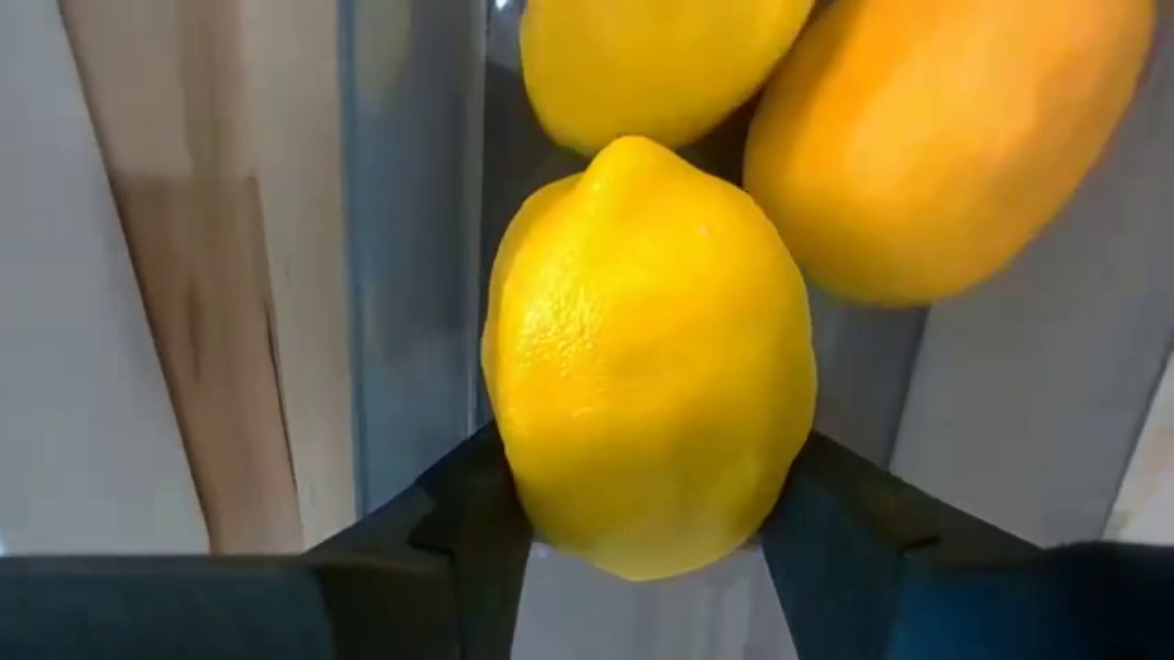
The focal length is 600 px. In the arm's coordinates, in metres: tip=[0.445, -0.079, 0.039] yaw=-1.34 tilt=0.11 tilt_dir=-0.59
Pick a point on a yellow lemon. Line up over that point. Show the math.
Yellow lemon: at (646, 349)
Spot straight below the gripper: (646, 439)
Offset right in the picture ≈ -0.005 m
Offset up in the picture ≈ 0.027 m
Picture right, in the arm's axes = (cos(yaw), sin(yaw)) = (cos(-1.34), sin(-1.34)) = (0.229, -0.973)
Picture up, in the arm's axes = (-sin(yaw), cos(yaw)) = (0.973, 0.229)
Move = offset right × picture right + offset up × picture up = -0.005 × (0.229, -0.973) + 0.027 × (0.973, 0.229) = (0.025, 0.011) m
Target = tip + move = (0.445, -0.079) + (0.025, 0.011) = (0.470, -0.068) m
Distance to move = √(0.025² + 0.011²) = 0.027 m
Lined up to begin with (within 0.02 m)? 0.027 ≥ 0.02, so no
